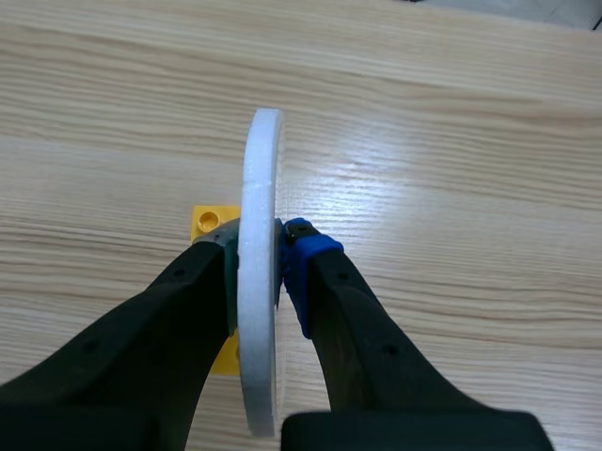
Q1. What is the distance between the camera and the thin white disc seen at (261, 160)? (Unit: cm)
A1. Approx. 8.8 centimeters

Q2. does the spot at (390, 31) sit closer to the lens than the spot at (204, 202) does
Return a boolean.
A2. False

Q3. Checking: how far is the spot at (102, 84) from my camera right now? (Unit: cm)
A3. Approx. 23.2 centimeters

Q4. For this image, determine the depth of the spot at (139, 36). (Unit: cm)
A4. Approx. 24.7 centimeters

Q5. Give me the depth of the spot at (488, 244). (Unit: cm)
A5. Approx. 22.2 centimeters

Q6. Please tell me the depth of the spot at (201, 117) as seen from the camera. (Unit: cm)
A6. Approx. 23.1 centimeters

Q7. What's the depth of the spot at (367, 233) in this frame? (Unit: cm)
A7. Approx. 21.7 centimeters

Q8. Tell me the distance between the thin white disc seen at (261, 160) and the spot at (102, 84). (Unit: cm)
A8. Approx. 20.1 centimeters

